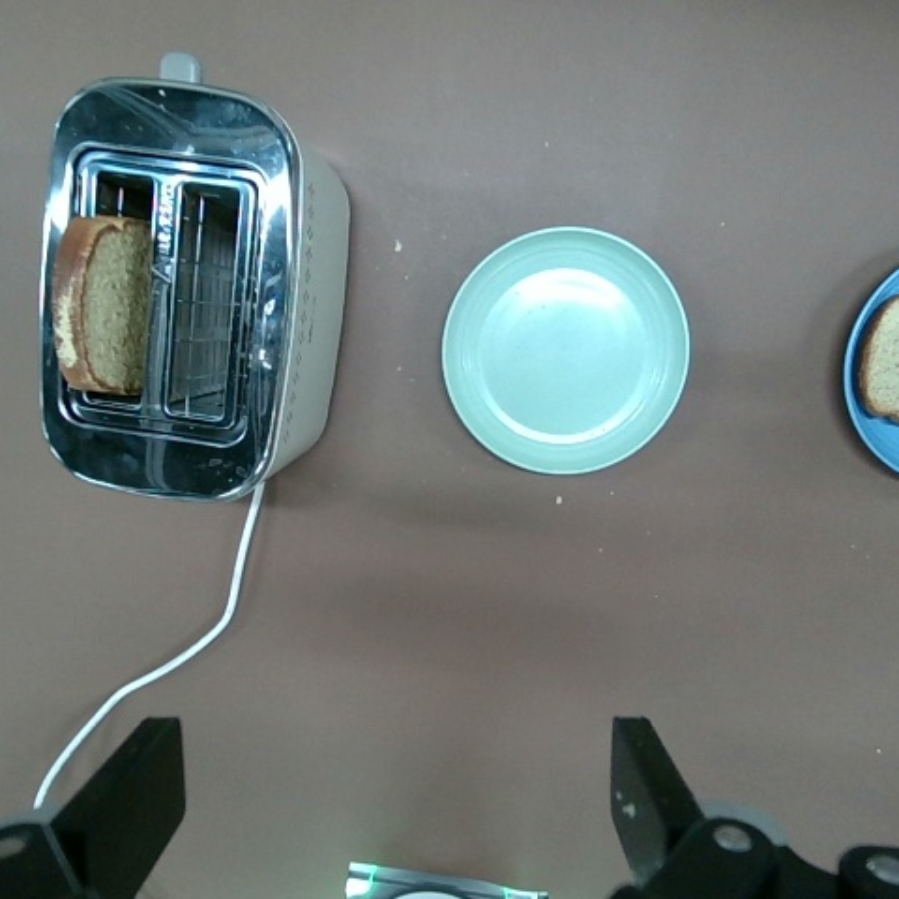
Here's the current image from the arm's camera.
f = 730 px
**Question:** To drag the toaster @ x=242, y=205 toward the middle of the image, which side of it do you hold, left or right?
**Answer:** right

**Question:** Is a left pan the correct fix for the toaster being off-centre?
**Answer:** yes

